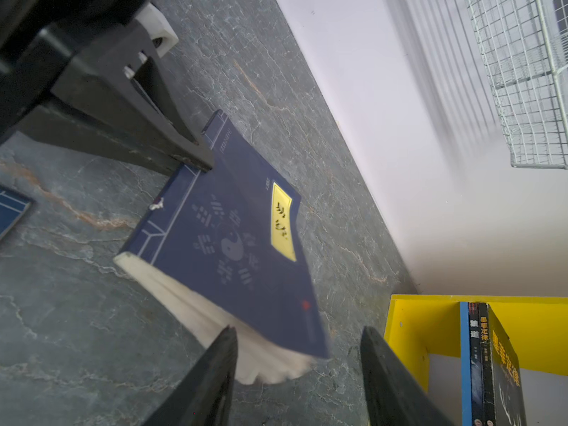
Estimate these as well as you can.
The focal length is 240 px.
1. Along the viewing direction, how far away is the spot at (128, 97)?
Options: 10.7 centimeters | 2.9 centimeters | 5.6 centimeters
10.7 centimeters
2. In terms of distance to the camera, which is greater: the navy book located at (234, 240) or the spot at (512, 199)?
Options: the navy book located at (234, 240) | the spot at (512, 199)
the spot at (512, 199)
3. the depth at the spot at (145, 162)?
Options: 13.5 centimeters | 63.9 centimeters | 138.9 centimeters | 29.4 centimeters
13.5 centimeters
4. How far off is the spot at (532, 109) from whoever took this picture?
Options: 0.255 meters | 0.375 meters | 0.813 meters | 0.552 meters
0.255 meters
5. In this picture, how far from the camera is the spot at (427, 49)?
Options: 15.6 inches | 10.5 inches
15.6 inches
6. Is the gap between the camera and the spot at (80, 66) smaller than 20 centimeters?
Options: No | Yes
Yes
